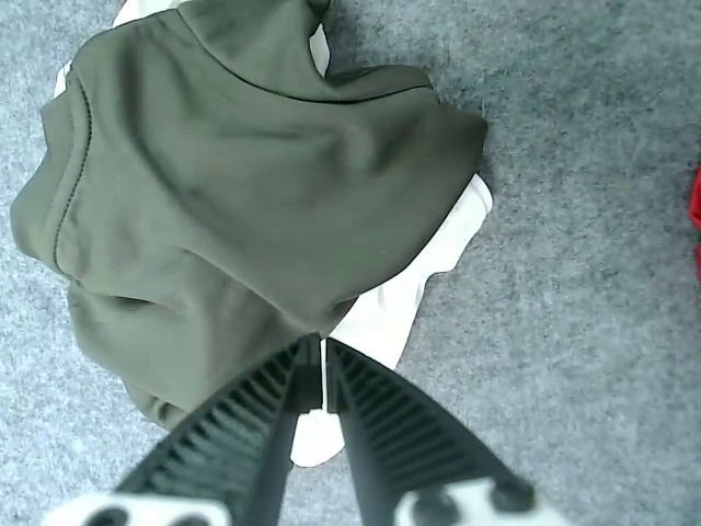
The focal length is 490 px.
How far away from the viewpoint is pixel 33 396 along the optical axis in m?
0.317

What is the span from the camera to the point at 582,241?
0.758 feet

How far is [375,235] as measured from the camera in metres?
0.199

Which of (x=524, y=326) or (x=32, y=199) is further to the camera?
(x=524, y=326)

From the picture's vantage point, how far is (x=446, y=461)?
82 mm

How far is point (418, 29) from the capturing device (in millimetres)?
233

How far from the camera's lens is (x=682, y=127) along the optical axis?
0.215 m

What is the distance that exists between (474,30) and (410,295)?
4.93 inches

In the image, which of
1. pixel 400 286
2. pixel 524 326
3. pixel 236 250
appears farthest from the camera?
pixel 524 326

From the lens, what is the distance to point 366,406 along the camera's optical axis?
101mm

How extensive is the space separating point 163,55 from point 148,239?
0.253 feet

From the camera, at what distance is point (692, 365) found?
0.749 feet

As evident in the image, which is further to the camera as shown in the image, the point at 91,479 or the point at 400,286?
the point at 91,479

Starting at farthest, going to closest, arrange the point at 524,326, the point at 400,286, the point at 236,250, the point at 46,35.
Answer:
the point at 46,35
the point at 524,326
the point at 400,286
the point at 236,250

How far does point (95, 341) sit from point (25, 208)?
0.068 metres

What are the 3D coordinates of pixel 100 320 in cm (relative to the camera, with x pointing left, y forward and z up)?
(11.9, 23.8, -2.7)

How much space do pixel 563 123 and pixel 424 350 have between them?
4.98 inches

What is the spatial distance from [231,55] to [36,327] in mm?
220

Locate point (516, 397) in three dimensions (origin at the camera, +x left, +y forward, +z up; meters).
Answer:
(-0.084, 0.248, -0.067)

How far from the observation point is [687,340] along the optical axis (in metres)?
0.227

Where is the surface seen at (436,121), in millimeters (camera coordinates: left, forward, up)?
(-36, 202, 58)

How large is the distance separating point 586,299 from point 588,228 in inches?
1.32

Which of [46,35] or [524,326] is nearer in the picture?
[524,326]
